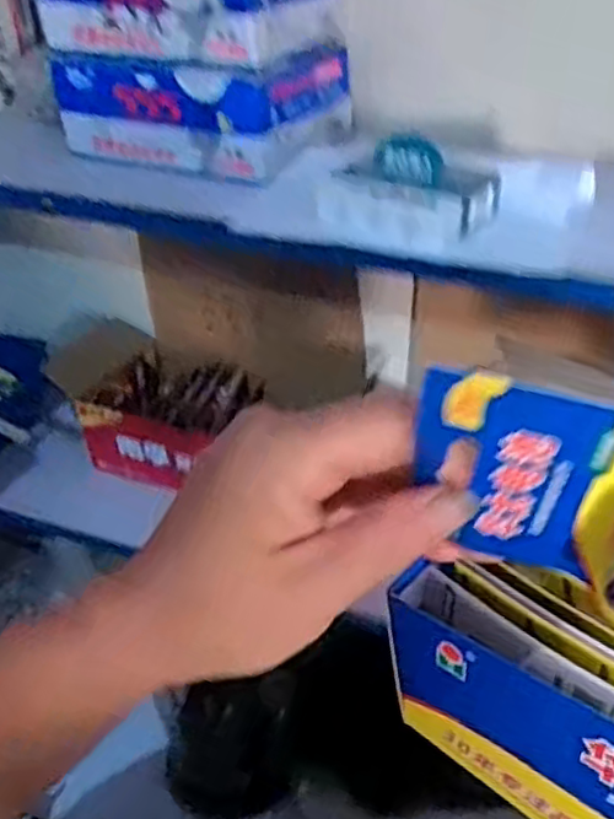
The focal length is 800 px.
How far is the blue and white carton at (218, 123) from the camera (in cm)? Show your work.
Opposite edges: (59, 121), (351, 110)
Real size ≈ 22.1 cm
Size in pixels = √((351 - 59)² + (121 - 110)²) = 292 px
Distance from the camera = focal length × real size / size in pixels = 800 × 22.1 / 292 = 60.5 cm
